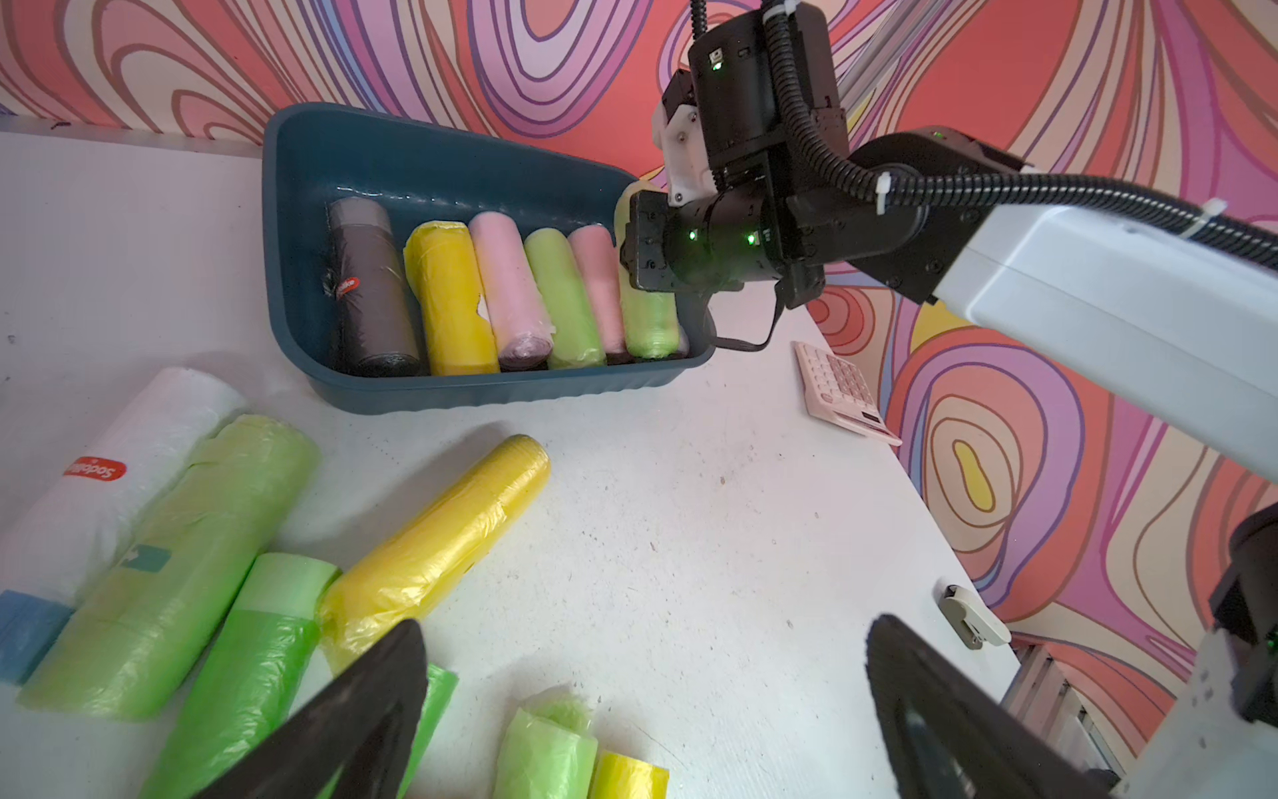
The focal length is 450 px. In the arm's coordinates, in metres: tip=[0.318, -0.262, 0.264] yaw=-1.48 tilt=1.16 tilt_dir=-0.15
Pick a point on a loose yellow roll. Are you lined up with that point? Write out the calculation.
Loose yellow roll: at (442, 547)
Where the gripper would land, going straight down: (447, 706)
Error right in the image ≈ -0.029 m
Error up in the image ≈ 0.072 m
Image right, in the arm's axes = (cos(yaw), sin(yaw)) = (cos(-1.48), sin(-1.48)) = (0.091, -0.996)
Image up, in the arm's axes = (-sin(yaw), cos(yaw)) = (0.996, 0.091)
Move = error right * image right + error up * image up = -0.029 * (0.091, -0.996) + 0.072 * (0.996, 0.091) = (0.069, 0.035) m
Goal = tip + move = (0.318, -0.262) + (0.069, 0.035) = (0.387, -0.227) m
Distance to move = sqrt(0.069^2 + 0.035^2) = 0.077 m
Lined up (within 0.02 m)? 0.077 >= 0.02, so no
